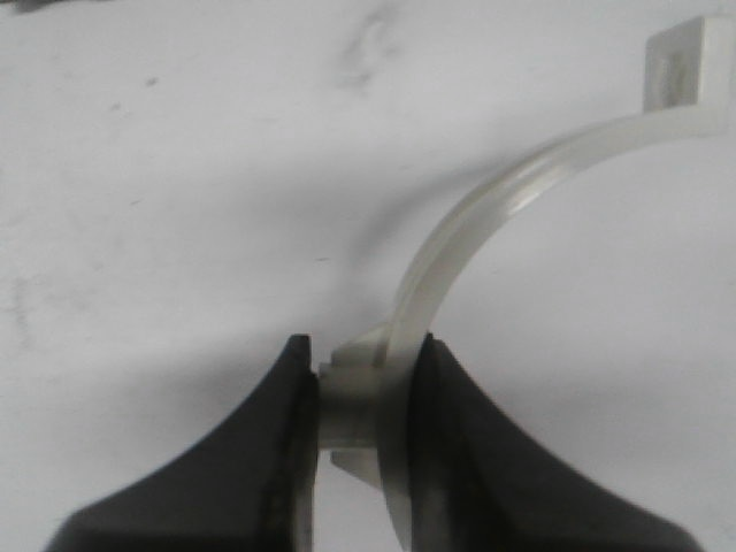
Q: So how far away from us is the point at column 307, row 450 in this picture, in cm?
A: About 10.2 cm from the camera.
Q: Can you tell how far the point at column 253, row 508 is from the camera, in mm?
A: It's roughly 61 mm from the lens.
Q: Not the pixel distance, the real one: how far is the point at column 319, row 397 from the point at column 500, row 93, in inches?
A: ~4.8 in
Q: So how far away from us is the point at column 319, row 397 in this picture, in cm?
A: Its depth is about 11.8 cm.
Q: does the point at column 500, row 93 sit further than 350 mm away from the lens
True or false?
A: false
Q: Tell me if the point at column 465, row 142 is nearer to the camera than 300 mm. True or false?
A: true
